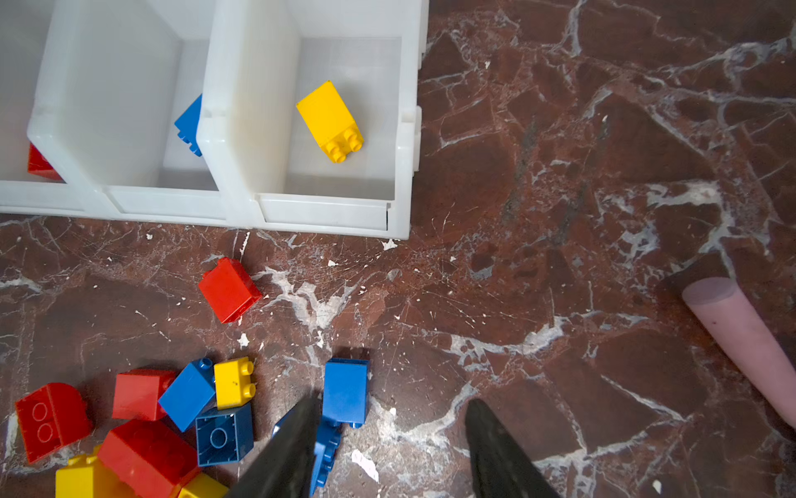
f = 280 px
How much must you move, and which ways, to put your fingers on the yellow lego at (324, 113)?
0.04 metres left, 0.08 metres up, 0.17 metres forward

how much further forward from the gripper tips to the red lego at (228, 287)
0.13 metres

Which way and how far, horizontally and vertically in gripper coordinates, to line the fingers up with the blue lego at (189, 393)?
0.15 metres left, 0.10 metres down

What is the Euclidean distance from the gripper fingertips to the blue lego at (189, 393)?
0.21 metres

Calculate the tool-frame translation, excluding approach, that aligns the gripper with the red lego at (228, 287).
0.13 metres left, 0.04 metres down

